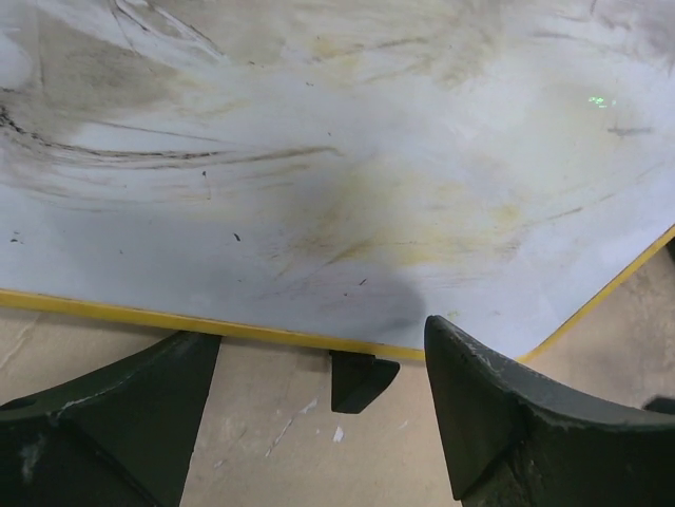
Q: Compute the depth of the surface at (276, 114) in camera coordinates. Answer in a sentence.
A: It's about 94 millimeters away.
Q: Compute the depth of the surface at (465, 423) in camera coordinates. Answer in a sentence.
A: It's about 101 millimeters away.
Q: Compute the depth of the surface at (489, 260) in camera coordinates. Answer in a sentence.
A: It's about 142 millimeters away.
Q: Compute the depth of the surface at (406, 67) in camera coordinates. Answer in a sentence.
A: It's about 93 millimeters away.
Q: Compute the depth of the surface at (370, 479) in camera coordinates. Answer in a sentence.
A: It's about 196 millimeters away.
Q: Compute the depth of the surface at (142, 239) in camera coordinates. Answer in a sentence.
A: It's about 106 millimeters away.
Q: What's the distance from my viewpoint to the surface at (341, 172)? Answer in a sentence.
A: It's 107 millimeters away.
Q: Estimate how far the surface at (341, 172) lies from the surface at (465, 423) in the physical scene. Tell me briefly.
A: Looks like 70 millimeters.
